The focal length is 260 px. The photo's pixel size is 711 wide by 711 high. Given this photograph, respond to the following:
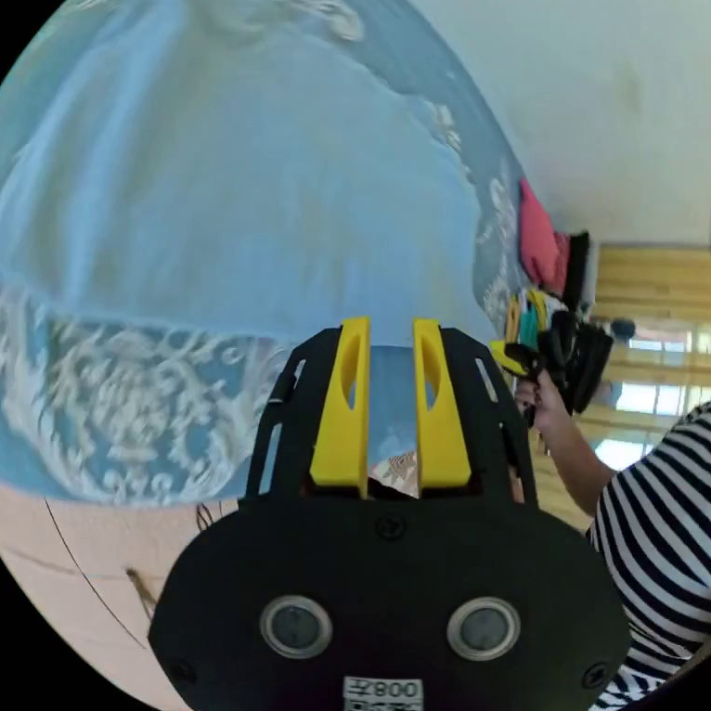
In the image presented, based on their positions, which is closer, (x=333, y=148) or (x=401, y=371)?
(x=333, y=148)

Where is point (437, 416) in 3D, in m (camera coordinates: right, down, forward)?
(0.025, 0.019, 0.077)

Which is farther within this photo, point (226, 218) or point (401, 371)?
point (401, 371)

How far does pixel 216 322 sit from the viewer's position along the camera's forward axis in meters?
0.191

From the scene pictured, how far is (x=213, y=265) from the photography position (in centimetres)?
18.1

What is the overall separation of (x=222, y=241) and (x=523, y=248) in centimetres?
86.3

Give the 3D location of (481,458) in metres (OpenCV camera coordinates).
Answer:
(0.034, 0.030, 0.065)

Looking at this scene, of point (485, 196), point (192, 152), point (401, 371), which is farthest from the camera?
point (485, 196)

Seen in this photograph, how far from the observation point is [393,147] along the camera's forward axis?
264 millimetres

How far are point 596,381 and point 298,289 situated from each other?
45.62 inches

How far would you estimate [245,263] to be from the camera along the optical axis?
195mm

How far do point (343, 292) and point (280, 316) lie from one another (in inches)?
2.75

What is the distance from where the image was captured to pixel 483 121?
458 mm

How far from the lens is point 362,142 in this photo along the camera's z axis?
23.5cm

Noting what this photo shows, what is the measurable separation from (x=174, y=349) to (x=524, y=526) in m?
0.220

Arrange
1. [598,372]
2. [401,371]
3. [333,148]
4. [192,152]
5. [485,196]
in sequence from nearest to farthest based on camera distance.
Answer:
[192,152]
[333,148]
[401,371]
[485,196]
[598,372]

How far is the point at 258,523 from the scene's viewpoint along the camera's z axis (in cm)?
5.3

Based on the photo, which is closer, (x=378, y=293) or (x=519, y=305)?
(x=378, y=293)

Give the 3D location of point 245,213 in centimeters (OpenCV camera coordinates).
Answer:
(-9.4, -11.4, 18.6)

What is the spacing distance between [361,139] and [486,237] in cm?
40.5

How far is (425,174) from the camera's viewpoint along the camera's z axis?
12.21 inches

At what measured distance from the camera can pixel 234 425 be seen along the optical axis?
0.208 meters

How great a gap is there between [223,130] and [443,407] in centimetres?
26.0
